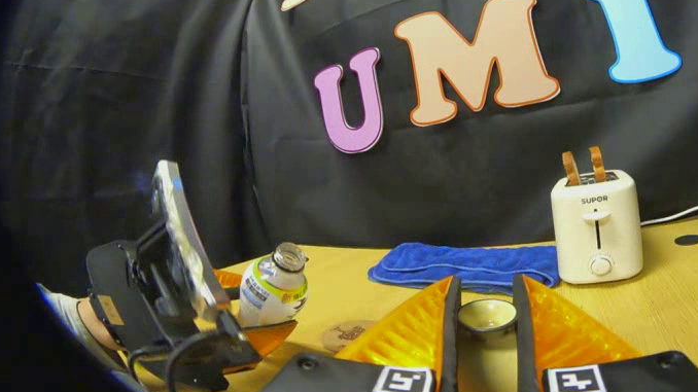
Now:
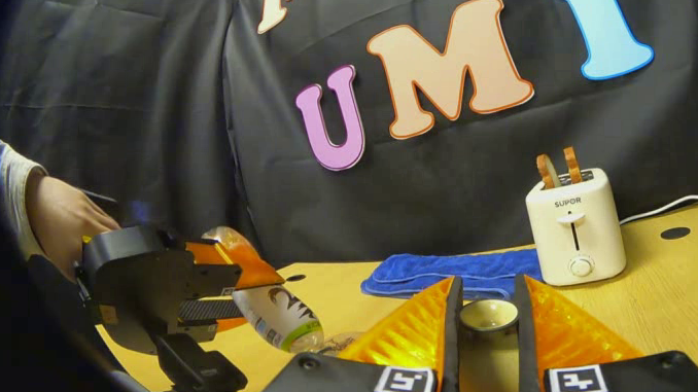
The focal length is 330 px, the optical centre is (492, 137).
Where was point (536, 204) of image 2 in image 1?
[562, 199]
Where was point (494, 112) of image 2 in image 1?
[518, 106]
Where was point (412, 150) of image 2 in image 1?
[431, 138]
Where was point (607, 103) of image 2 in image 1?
[632, 106]
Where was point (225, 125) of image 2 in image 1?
[239, 100]
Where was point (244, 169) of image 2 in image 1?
[254, 145]
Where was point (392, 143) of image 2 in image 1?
[412, 129]
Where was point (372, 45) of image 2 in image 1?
[399, 30]
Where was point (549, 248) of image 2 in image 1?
[569, 245]
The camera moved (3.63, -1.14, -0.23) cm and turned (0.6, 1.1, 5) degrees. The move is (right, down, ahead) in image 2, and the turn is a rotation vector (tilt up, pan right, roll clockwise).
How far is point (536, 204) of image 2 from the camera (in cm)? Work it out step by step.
Match in image 1: (562, 199)
Lens distortion: too large to triangulate
Depth by eye ≈ 45.2 cm
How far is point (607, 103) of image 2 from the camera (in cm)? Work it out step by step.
Match in image 1: (632, 106)
Lens distortion: too large to triangulate
Depth by eye ≈ 69.1 cm
